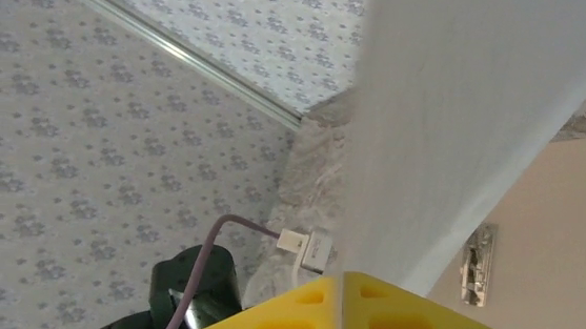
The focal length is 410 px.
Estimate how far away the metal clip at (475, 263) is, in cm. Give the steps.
True size ≈ 3.6 cm
Edges: (462, 262), (491, 266)
Apparent size = √((491 − 462)² + (266 − 262)²) = 29 px
Distance = focal length × true size ÷ apparent size = 410 × 3.6 ÷ 29 = 50.9 cm
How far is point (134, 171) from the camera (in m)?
0.86
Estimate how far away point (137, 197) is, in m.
0.85
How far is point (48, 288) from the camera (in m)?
0.73
